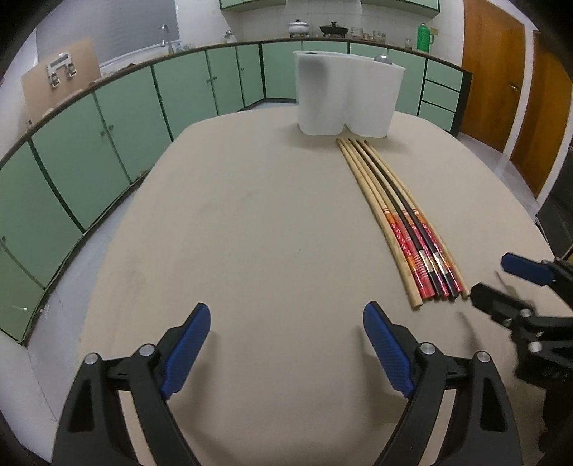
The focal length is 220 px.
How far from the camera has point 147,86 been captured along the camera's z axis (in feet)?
2.921

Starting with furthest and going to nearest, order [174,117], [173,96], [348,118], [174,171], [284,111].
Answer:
[174,117]
[173,96]
[284,111]
[348,118]
[174,171]

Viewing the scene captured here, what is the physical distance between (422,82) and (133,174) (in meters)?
2.427

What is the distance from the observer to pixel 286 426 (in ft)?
0.282

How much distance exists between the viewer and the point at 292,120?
32.3cm

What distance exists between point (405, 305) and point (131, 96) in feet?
4.987

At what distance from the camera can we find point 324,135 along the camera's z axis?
0.925 feet

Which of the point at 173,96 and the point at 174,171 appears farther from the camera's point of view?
the point at 173,96

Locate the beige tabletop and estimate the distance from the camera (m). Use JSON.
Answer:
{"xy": [250, 222], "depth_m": 0.179}

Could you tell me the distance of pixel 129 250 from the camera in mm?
168

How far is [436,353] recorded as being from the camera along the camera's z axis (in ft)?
0.204

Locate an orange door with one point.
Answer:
(501, 79)

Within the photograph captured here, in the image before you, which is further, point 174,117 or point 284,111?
point 174,117

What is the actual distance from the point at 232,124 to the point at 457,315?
1.307 feet

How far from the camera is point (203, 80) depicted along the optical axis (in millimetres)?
1250

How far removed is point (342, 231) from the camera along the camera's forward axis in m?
0.169

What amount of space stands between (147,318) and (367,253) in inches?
6.60

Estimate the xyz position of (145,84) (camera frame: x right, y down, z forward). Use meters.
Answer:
(-0.865, -0.981, 0.869)

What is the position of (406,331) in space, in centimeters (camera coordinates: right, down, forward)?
(5.3, 3.9, 8.1)
